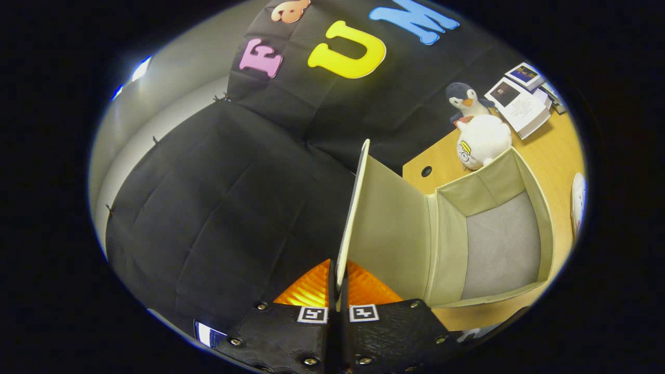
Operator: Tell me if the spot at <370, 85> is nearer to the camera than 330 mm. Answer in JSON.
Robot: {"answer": false}
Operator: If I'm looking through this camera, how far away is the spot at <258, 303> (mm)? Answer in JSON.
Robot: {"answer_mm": 66}
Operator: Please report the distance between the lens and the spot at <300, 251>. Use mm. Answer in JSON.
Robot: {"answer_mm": 703}
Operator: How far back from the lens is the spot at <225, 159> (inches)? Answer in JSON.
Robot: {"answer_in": 28.0}
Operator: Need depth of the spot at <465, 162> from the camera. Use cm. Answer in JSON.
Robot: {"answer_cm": 39.6}
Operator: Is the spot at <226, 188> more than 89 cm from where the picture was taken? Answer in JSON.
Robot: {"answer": false}
